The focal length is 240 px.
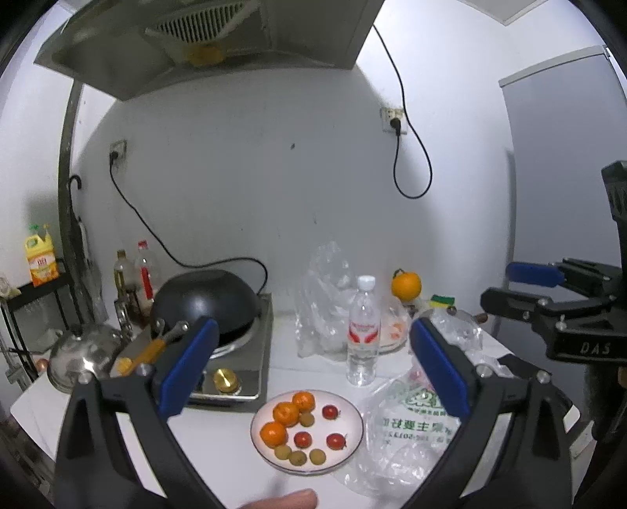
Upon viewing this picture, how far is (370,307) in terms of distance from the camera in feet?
1.344

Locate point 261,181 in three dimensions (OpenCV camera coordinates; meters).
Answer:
(-0.152, -0.216, 0.693)

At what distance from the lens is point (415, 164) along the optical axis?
2.319 feet

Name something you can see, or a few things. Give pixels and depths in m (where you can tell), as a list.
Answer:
- steel lid [84,356]
- white plate [353,443]: 0.274 m
- single orange [406,284]: 0.667 m
- induction cooker [235,371]: 0.377 m
- black wok [206,304]: 0.482 m
- water bottle [363,333]

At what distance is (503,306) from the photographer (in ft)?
0.376

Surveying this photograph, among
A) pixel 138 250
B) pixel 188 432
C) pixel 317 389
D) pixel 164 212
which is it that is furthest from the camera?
pixel 164 212

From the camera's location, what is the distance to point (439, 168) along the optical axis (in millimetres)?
712

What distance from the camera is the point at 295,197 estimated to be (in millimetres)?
709

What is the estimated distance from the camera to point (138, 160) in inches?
25.34

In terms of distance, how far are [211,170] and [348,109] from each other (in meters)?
0.476

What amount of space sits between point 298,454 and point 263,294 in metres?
0.549

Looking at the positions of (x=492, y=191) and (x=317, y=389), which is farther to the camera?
(x=492, y=191)

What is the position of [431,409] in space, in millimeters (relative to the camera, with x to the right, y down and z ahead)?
(221, 289, 333)

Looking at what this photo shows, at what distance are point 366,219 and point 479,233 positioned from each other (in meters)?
0.482

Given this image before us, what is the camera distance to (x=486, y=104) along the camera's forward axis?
2.170 feet

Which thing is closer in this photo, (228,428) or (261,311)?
(228,428)

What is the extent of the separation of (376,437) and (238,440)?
22.4 cm

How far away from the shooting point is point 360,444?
0.906 feet
